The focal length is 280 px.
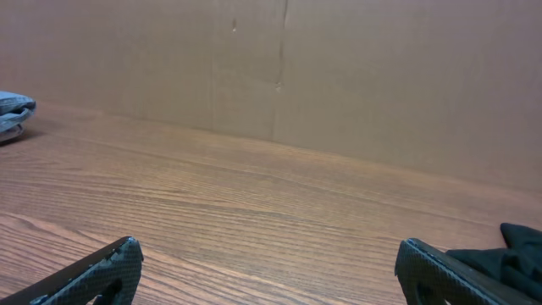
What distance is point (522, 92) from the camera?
50.0 centimetres

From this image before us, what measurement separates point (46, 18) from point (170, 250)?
0.65 m

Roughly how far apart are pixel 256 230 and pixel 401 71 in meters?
0.41

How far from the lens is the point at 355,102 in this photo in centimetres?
56.6

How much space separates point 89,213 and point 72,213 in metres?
0.02

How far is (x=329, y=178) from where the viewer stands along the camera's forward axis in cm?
52.0

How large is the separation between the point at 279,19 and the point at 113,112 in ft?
1.56

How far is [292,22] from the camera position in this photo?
52.5 cm

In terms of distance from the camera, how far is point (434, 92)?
20.84 inches

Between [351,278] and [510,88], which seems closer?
[351,278]

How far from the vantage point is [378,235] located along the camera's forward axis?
0.39m

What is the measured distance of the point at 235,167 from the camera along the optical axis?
0.52m

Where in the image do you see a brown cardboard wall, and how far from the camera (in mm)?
[279,68], 568 mm

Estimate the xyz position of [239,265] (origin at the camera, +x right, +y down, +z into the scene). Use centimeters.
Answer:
(-3.4, 13.2, 31.6)

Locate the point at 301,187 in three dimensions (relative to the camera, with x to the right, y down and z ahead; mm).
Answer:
(57, 63, 481)

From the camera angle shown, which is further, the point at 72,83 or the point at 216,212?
the point at 72,83

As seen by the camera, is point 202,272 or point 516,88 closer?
point 202,272

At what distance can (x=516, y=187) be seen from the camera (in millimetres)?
569
